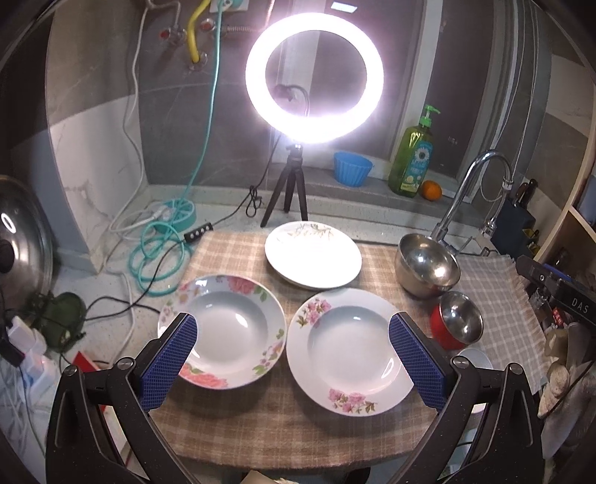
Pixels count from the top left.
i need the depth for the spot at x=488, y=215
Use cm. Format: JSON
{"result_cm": 62.1}
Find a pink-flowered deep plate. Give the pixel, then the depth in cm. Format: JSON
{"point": [348, 346], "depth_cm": 30.8}
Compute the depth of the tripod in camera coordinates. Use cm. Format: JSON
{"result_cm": 46.0}
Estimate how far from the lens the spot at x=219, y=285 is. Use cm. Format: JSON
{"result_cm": 33.8}
